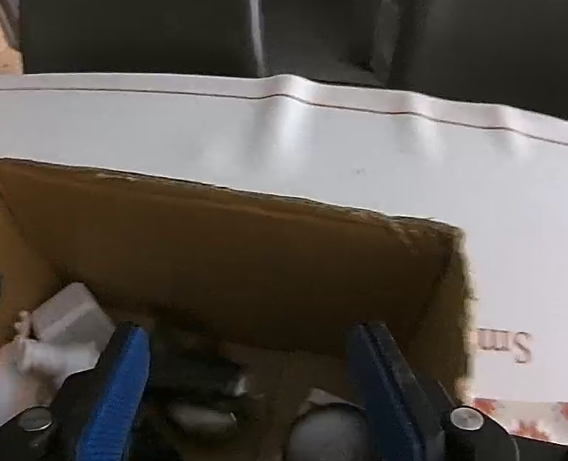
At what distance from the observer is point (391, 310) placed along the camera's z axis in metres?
0.210

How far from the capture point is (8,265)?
0.763 ft

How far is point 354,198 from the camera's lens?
1.209 ft

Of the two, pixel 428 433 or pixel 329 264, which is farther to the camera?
pixel 329 264

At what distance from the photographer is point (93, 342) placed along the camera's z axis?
0.267 meters

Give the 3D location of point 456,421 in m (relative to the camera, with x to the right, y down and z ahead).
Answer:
(0.033, 0.036, 0.078)

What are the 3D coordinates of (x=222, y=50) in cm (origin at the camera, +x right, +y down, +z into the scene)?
(-6.9, -20.6, 49.2)

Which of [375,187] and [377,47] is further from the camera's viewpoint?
[377,47]

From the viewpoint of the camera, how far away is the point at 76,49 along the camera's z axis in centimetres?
53.2

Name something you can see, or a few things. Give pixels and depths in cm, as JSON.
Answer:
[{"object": "dark round ball", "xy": [328, 454], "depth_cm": 21.1}, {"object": "strap", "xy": [186, 387], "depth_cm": 23.8}]

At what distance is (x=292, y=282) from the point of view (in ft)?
0.688

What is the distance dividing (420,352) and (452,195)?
202 millimetres

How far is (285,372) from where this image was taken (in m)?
0.274

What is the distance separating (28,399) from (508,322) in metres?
0.314

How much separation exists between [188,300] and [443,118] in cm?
30.8

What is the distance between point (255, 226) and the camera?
0.600 feet

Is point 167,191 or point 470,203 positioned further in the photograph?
point 470,203

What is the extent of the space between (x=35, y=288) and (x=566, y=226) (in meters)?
0.413
